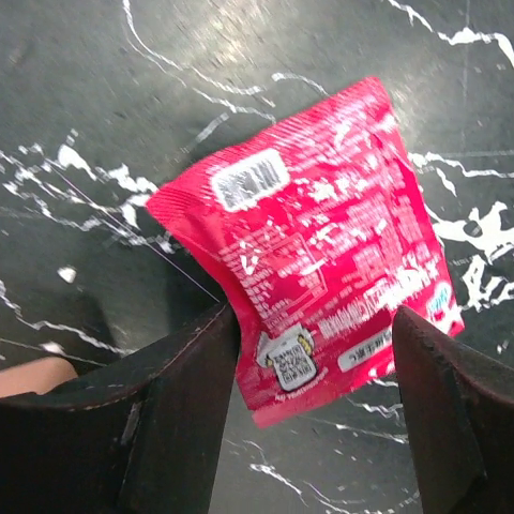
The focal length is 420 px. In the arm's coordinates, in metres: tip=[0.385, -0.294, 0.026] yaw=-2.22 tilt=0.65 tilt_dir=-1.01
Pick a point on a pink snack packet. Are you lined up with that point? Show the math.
Pink snack packet: pixel (304, 218)
Where the gripper would land if lowered straight down: (314, 313)
Gap right in the image ≈ -0.005 m
Gap up in the image ≈ 0.034 m
Image right, in the arm's axes = (cos(yaw), sin(yaw)) = (cos(-2.22), sin(-2.22)) = (-0.605, -0.797)
Image up, in the arm's axes = (-sin(yaw), cos(yaw)) = (0.797, -0.605)
Move = gap right · image right + gap up · image up = -0.005 · (-0.605, -0.797) + 0.034 · (0.797, -0.605) = (0.030, -0.017) m
Goal = tip + move = (0.385, -0.294) + (0.030, -0.017) = (0.415, -0.311) m
Distance to move = √(0.030² + (-0.017)²) = 0.034 m
Lined up (within 0.02 m)? 0.034 ≥ 0.02, so no
